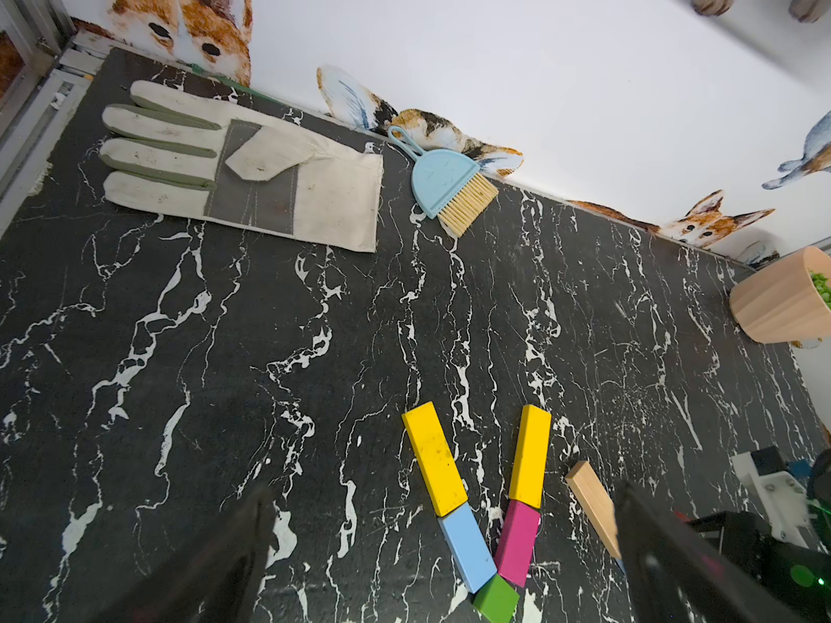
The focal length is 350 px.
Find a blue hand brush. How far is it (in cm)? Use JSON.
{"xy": [453, 191], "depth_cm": 45.1}
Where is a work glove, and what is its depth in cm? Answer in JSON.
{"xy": [210, 161], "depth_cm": 34.1}
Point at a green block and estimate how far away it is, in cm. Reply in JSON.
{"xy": [497, 598], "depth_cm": 29.6}
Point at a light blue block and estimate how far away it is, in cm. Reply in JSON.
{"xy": [470, 552], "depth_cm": 30.1}
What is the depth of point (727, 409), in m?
0.52
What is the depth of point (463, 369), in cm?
37.6
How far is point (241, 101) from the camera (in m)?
0.39
